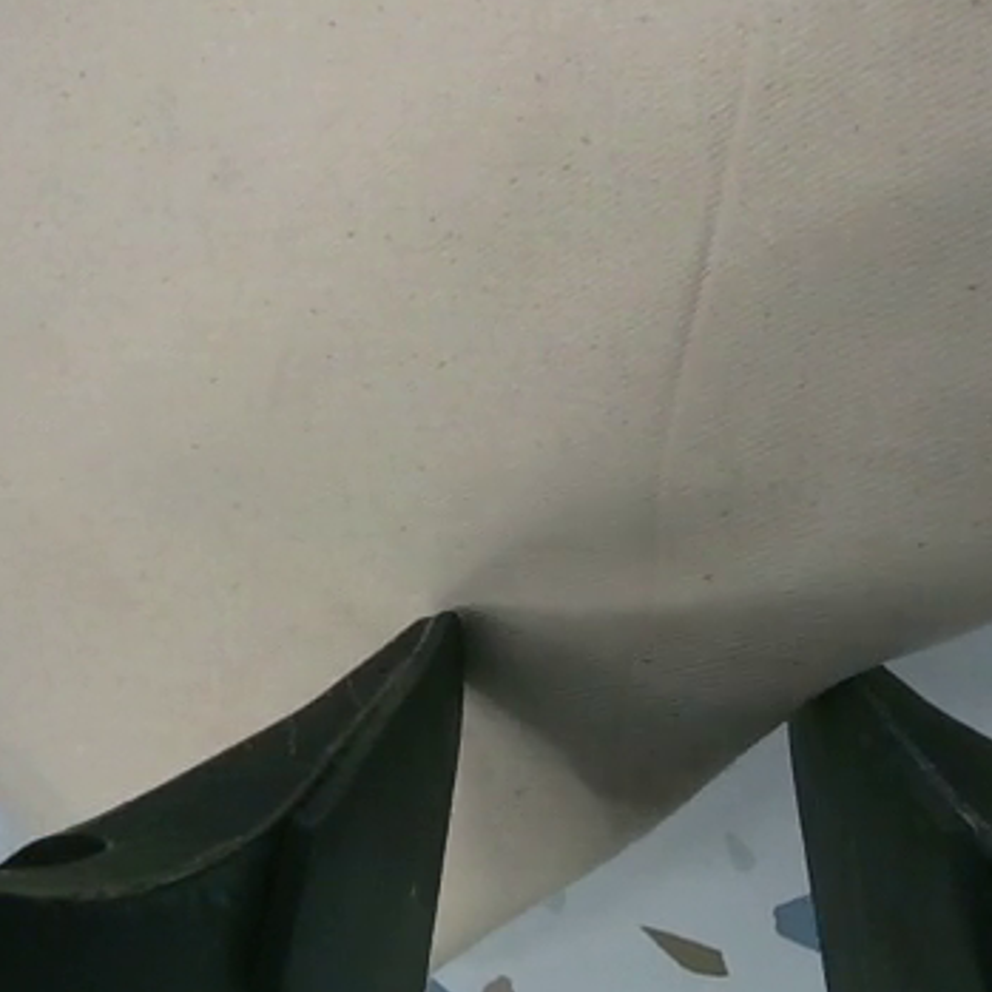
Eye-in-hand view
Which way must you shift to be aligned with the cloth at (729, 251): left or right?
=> Right
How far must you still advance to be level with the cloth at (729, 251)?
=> 3.7 cm
